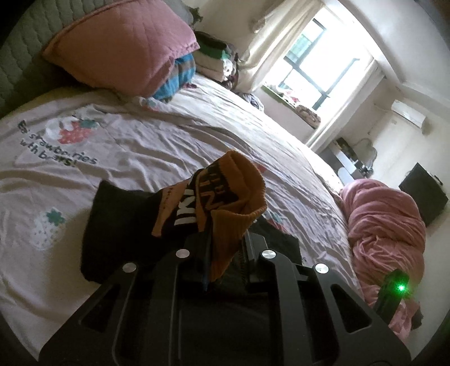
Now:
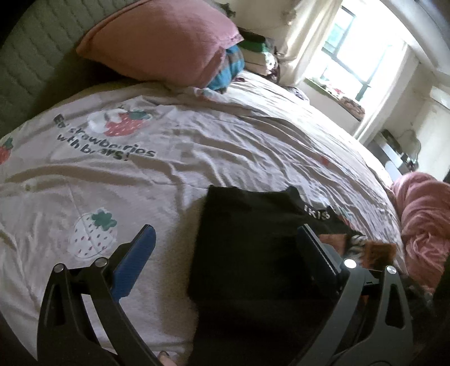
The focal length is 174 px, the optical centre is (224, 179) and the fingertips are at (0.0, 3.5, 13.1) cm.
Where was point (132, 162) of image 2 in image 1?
[78, 168]
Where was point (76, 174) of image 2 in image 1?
[34, 178]
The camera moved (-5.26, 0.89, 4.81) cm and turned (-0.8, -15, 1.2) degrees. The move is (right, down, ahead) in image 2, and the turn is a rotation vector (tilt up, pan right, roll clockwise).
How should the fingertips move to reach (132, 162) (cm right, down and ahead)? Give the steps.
Same point in image 1: (78, 168)
Lens distortion: too large to triangulate
Depth by eye ≈ 24.8 cm
Right of the camera ≈ -14.7 cm
Down from the camera ≈ -2.8 cm
From the fingertips = (right, down, depth) - fingertips = (-14.7, -2.8, 24.8) - (0.0, 3.5, 13.1) = (-14.7, -6.3, 11.7) cm
Is that point where the fingertips would close? no
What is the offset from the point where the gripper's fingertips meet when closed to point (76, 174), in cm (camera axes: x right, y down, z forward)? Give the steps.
Same point in image 1: (34, 178)
Lens distortion: too large to triangulate
Depth by eye ≈ 18.7 cm
Right of the camera ≈ -22.0 cm
Down from the camera ≈ -0.7 cm
From the fingertips = (right, down, depth) - fingertips = (-22.0, -0.7, 18.7) - (0.0, 3.5, 13.1) = (-22.0, -4.2, 5.6) cm
Is that point where the fingertips would close? no
